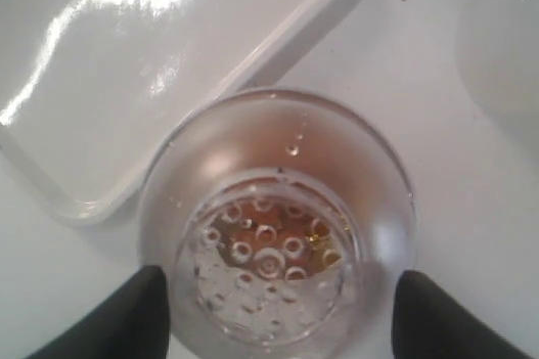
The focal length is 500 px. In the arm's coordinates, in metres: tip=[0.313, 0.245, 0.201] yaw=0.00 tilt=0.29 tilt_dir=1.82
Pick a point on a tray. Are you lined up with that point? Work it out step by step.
Tray: pixel (83, 59)
Going straight down, the gripper lands at: (294, 216)
Error right in the image: about -0.129 m
Error up in the image: about 0.092 m
Image right, in the arm's axes = (cos(yaw), sin(yaw)) = (cos(0.00), sin(0.00)) = (1.000, 0.000)
Image up, in the arm's axes = (-sin(yaw), cos(yaw)) = (0.000, 1.000)
Move = error right * image right + error up * image up = -0.129 * (1.000, 0.000) + 0.092 * (0.000, 1.000) = (-0.129, 0.092) m
Goal = tip + move = (0.313, 0.245) + (-0.129, 0.092) = (0.184, 0.337) m
Distance to move = sqrt((-0.129)^2 + 0.092^2) = 0.158 m
Lined up (within 0.02 m)? 0.158 >= 0.02, so no
